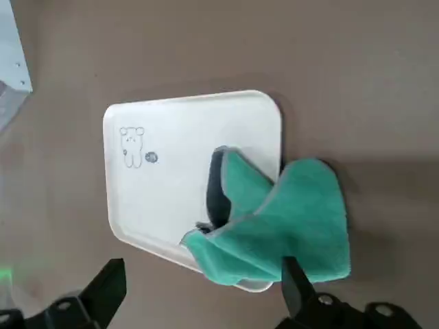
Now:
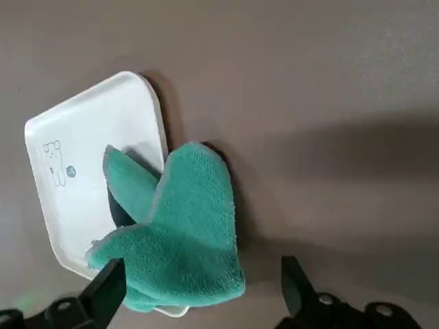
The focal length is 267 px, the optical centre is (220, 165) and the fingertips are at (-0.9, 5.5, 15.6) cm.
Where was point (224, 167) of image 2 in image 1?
[337, 181]
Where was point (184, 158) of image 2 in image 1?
[306, 170]
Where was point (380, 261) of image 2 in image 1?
out of view
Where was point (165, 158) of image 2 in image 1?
[282, 166]
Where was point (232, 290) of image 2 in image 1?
[342, 272]
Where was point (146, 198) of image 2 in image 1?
[259, 195]
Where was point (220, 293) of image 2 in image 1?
[331, 273]
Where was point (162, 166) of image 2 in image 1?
[277, 171]
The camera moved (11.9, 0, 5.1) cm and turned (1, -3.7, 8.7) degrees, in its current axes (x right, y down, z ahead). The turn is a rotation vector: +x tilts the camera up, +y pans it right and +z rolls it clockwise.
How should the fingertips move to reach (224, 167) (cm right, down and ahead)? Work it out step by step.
Match in image 1: (337, 181)
Lens distortion: small
With the camera's turn undone = (337, 181) rotated by (-1, 3.7, -8.7) degrees = (360, 166)
Parallax in x = 360 - 224 = 136 px
Pixels from centre = 360 - 220 = 140 px
Depth = (focal length * move right - pixels from centre * move ahead) / parallax = (267 * 11.9 - 140 * 5.1) / 136 = (3177.3 - 714) / 136 = 2463.3 / 136 = 18.1 cm
Right of the camera = (x - centre x) * depth / focal length = (224 - 220) * 18.1 / 267 = 0.3 cm
Down from the camera = (y - centre y) * depth / focal length = (167 - 165) * 18.1 / 267 = 0.1 cm
From the fingertips = (right, down, depth) - fingertips = (0.3, 0.1, 18.1) - (-0.9, 5.5, 15.6) = (1.2, -5.4, 2.5) cm
Between the fingers? no
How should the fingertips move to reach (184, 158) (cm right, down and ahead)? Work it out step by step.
Match in image 1: (306, 170)
Lens distortion: small
With the camera's turn undone = (306, 170) rotated by (-1, 3.7, -8.7) degrees = (326, 160)
Parallax in x = 326 - 184 = 142 px
Pixels from centre = 326 - 220 = 106 px
Depth = (focal length * move right - pixels from centre * move ahead) / parallax = (267 * 11.9 - 106 * 5.1) / 142 = (3177.3 - 540.6) / 142 = 2636.7 / 142 = 18.6 cm
Right of the camera = (x - centre x) * depth / focal length = (184 - 220) * 18.6 / 267 = -2.5 cm
Down from the camera = (y - centre y) * depth / focal length = (158 - 165) * 18.6 / 267 = -0.5 cm
From the fingertips = (right, down, depth) - fingertips = (-2.5, -0.5, 18.6) - (-0.9, 5.5, 15.6) = (-1.6, -6.0, 3.0) cm
Between the fingers? no
